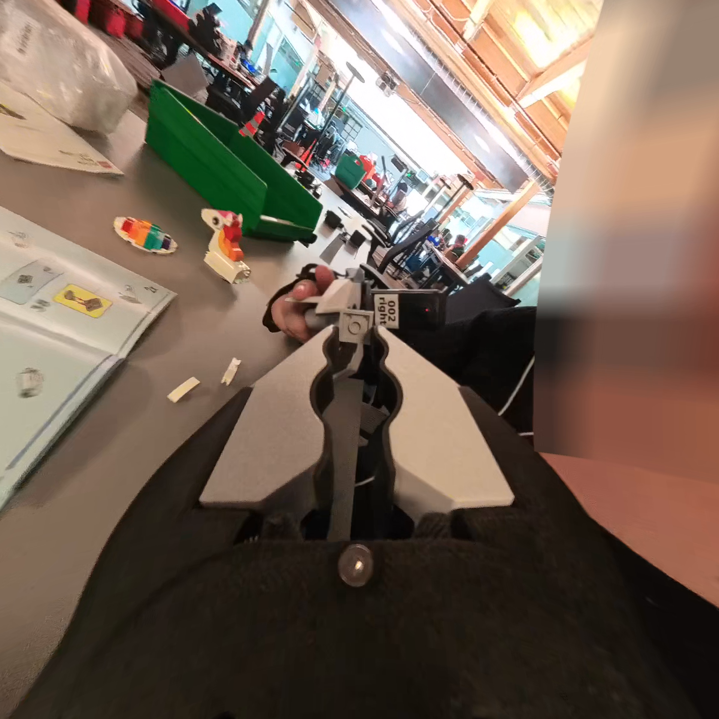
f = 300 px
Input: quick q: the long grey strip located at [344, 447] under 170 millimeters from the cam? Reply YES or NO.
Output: NO.
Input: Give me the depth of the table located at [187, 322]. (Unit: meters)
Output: It's roughly 0.317 meters from the lens.
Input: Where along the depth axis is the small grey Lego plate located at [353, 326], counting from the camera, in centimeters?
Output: Estimated at 14.6 centimeters.
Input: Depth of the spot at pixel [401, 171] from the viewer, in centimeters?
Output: The depth is 477.4 centimeters.
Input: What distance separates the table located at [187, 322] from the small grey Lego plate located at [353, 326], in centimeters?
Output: The distance is about 24.9 centimeters.
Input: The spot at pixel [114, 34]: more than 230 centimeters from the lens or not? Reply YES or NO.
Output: YES.
